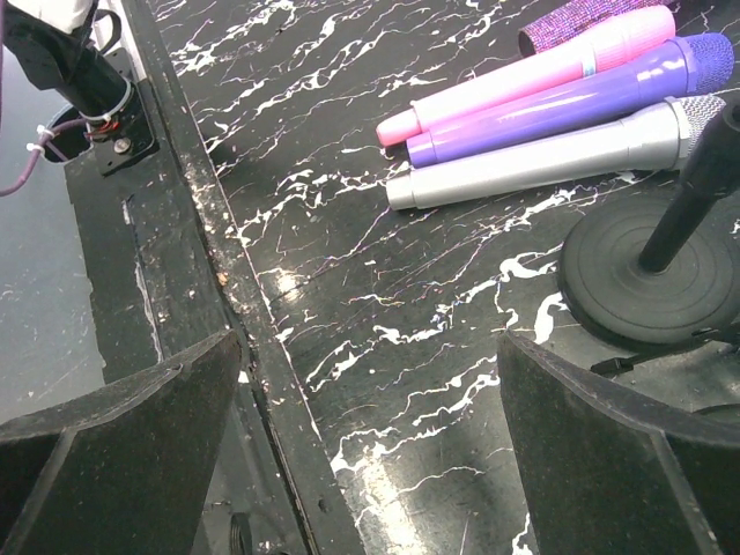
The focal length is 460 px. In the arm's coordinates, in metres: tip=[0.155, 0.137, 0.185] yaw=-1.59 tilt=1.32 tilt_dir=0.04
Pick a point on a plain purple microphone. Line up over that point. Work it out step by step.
Plain purple microphone: pixel (689, 66)
Spot straight below the gripper: (431, 422)
Gap right in the picture ~ 0.198 m
Gap up in the picture ~ 0.220 m
Picture right, in the arm's axes = (cos(yaw), sin(yaw)) = (cos(-1.59), sin(-1.59)) = (-0.019, -1.000)
Picture up, in the arm's axes = (-sin(yaw), cos(yaw)) = (1.000, -0.019)
Move = gap right * picture right + gap up * picture up = 0.198 * (-0.019, -1.000) + 0.220 * (1.000, -0.019) = (0.216, -0.202) m
Target = tip + move = (0.155, 0.137) + (0.216, -0.202) = (0.371, -0.065) m
Length of the move = sqrt(0.216**2 + (-0.202)**2) = 0.296 m
Lined up already (within 0.02 m)? 0.296 >= 0.02, so no
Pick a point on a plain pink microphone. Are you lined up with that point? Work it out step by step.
Plain pink microphone: pixel (615, 41)
Spot straight below the gripper: (431, 422)
Gap right in the picture ~ 0.162 m
Gap up in the picture ~ 0.264 m
Picture right, in the arm's axes = (cos(yaw), sin(yaw)) = (cos(-1.59), sin(-1.59)) = (-0.019, -1.000)
Picture up, in the arm's axes = (-sin(yaw), cos(yaw)) = (1.000, -0.019)
Move = gap right * picture right + gap up * picture up = 0.162 * (-0.019, -1.000) + 0.264 * (1.000, -0.019) = (0.261, -0.167) m
Target = tip + move = (0.155, 0.137) + (0.261, -0.167) = (0.416, -0.030) m
Length of the move = sqrt(0.261**2 + (-0.167)**2) = 0.310 m
Lined up (within 0.02 m)? 0.310 >= 0.02, so no
